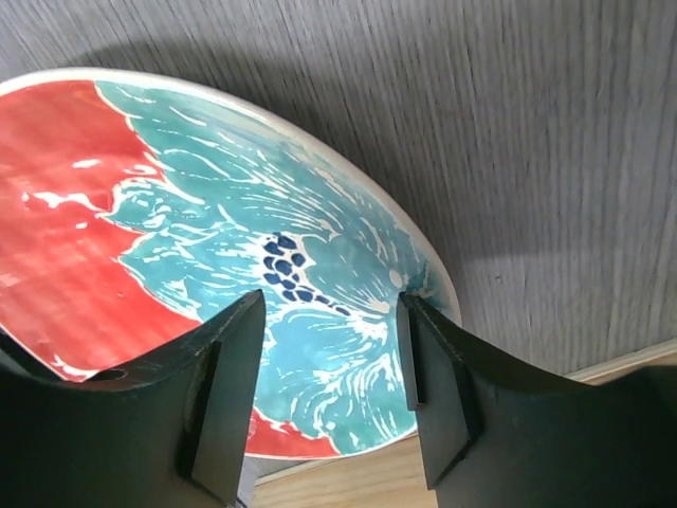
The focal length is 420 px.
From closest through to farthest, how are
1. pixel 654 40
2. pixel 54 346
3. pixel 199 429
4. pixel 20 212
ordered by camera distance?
pixel 199 429 → pixel 654 40 → pixel 20 212 → pixel 54 346

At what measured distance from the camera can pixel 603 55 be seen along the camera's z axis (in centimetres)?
11.0

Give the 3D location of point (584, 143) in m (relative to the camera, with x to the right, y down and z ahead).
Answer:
(0.075, -0.034, 0.125)

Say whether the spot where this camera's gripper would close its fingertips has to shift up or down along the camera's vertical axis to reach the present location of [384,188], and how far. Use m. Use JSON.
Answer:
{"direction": "up", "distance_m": 0.041}

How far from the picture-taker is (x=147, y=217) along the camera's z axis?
0.17 meters

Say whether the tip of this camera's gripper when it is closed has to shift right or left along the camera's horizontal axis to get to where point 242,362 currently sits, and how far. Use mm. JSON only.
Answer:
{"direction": "left", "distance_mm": 24}

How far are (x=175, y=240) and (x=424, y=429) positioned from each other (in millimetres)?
120

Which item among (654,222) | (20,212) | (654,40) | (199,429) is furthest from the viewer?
(20,212)

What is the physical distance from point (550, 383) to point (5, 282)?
22.4 centimetres

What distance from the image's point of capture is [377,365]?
187 millimetres

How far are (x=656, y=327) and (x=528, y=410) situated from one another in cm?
15.4

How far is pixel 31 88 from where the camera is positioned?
116 millimetres

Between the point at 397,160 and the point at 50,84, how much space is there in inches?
4.12

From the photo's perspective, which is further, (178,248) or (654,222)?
(178,248)

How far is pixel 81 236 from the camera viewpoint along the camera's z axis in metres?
0.18

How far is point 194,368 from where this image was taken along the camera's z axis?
0.08 metres

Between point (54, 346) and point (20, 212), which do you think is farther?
point (54, 346)

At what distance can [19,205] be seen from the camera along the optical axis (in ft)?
0.53

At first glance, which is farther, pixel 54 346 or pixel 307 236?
pixel 54 346

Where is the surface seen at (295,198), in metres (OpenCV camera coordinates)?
(-0.015, -0.018, 0.138)

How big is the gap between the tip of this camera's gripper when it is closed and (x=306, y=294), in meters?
0.03

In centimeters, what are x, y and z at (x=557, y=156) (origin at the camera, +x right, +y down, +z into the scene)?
(6.9, -3.1, 12.9)

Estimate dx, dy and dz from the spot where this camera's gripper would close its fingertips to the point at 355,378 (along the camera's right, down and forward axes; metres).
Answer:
(0.010, 0.042, 0.050)

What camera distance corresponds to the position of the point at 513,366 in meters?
0.08

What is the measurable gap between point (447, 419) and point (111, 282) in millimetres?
169

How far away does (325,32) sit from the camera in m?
0.12

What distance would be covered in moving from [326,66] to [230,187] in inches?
2.03
